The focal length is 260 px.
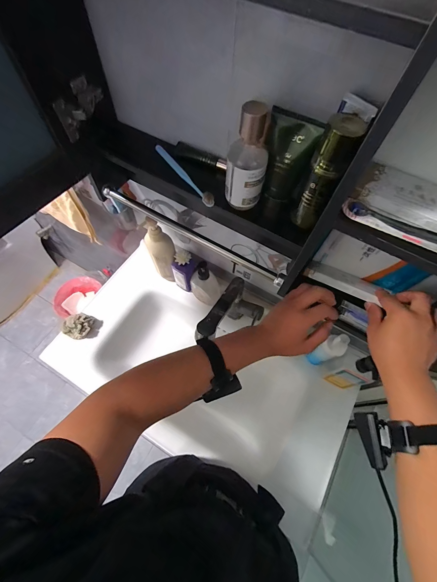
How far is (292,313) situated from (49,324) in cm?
158.8

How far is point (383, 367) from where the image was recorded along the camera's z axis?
37.5cm

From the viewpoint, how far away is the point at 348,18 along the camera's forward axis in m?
0.198

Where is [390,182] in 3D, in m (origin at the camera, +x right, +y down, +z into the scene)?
(0.213, -0.134, 0.321)

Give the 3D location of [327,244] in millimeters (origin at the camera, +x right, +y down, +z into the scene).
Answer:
(199, -85, 474)

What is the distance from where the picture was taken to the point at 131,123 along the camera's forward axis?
1.655 ft

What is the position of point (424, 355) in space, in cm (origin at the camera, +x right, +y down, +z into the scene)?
(28.4, 9.0, 35.8)

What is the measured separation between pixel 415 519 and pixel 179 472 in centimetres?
32.8

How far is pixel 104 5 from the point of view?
0.379m

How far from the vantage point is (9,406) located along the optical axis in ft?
4.586

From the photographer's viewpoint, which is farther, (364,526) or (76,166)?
(364,526)

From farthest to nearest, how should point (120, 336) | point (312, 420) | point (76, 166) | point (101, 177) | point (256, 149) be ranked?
point (120, 336) → point (312, 420) → point (101, 177) → point (76, 166) → point (256, 149)

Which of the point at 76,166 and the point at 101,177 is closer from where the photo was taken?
the point at 76,166

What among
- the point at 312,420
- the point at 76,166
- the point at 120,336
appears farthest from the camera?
the point at 120,336

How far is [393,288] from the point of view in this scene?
1.550 feet

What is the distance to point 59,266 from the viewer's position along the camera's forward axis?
66.27 inches

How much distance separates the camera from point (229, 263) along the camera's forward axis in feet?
2.519

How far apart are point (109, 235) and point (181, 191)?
1006mm

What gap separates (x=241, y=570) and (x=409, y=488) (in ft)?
0.696

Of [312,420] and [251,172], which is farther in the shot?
[312,420]

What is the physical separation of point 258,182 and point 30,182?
0.354 meters

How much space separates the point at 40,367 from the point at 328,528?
59.58 inches

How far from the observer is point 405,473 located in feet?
1.022
